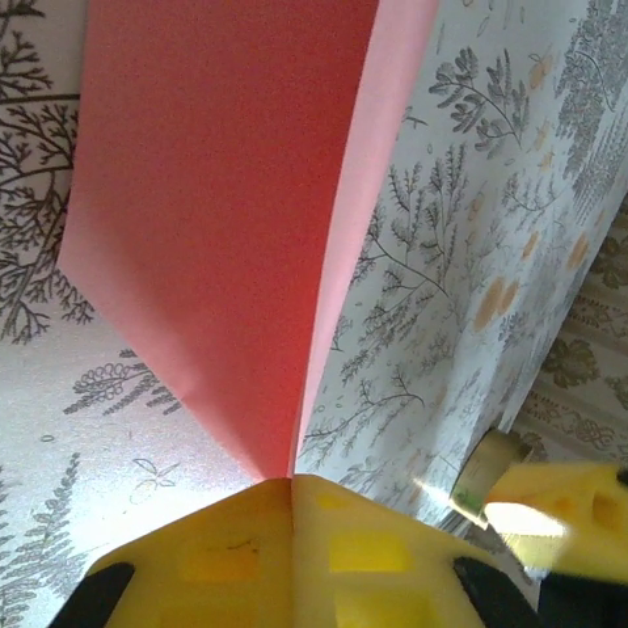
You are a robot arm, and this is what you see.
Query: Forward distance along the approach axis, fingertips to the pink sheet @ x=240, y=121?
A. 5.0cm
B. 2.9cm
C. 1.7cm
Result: C. 1.7cm
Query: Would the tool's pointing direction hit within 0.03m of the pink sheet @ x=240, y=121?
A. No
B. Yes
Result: A. No
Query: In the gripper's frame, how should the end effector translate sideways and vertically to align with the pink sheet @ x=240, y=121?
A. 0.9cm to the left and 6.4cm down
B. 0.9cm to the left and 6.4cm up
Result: B. 0.9cm to the left and 6.4cm up
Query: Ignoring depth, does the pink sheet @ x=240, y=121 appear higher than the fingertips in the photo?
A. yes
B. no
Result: A. yes
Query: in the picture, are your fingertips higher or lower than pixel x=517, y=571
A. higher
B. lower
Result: A. higher
